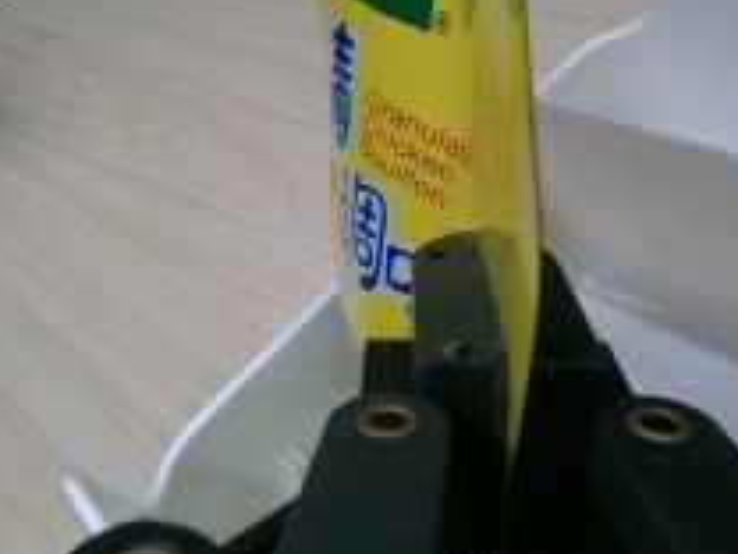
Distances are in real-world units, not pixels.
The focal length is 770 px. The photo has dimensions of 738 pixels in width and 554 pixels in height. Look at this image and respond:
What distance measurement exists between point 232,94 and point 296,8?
0.081 metres

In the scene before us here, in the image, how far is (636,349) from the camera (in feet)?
0.797

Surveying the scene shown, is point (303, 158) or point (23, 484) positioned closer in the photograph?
point (23, 484)

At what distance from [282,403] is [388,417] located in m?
0.170

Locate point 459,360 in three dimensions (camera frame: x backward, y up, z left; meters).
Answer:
(-0.079, -0.008, -0.009)

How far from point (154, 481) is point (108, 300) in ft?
0.336

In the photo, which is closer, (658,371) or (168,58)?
(658,371)

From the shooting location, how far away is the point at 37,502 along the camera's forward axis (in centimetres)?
28.4

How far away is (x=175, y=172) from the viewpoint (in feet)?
1.288

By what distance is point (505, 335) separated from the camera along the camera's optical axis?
8.2cm

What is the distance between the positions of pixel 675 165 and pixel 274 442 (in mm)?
145

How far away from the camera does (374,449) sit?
68 millimetres

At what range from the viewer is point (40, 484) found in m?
0.290

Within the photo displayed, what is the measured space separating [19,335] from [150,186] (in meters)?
0.094

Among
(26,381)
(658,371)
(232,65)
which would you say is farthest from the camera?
(232,65)

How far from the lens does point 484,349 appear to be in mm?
80

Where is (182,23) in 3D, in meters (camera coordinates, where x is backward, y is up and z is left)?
(-0.503, 0.167, 0.122)

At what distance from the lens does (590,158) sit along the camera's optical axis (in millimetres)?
240

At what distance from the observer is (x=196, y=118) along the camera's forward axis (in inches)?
16.46

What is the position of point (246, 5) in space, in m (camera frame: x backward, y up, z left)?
(-0.487, 0.174, 0.078)

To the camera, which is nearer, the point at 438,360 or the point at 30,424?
the point at 438,360

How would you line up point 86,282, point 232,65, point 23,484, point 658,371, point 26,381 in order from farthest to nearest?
point 232,65 > point 86,282 > point 26,381 > point 23,484 > point 658,371

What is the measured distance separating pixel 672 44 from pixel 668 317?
0.094 meters
